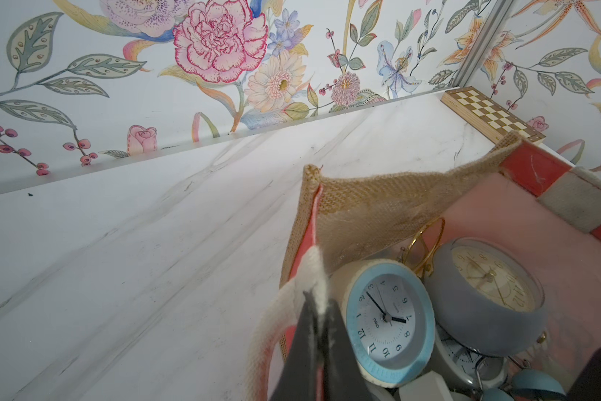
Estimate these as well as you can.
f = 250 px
Operator: Is the round clock at (377, 290) right of the gripper or left of it?
Robot: right
Operator: In the direction the gripper is pointing, how far off is the round clock at (377, 290)? I need it in meters.
Robot: 0.070
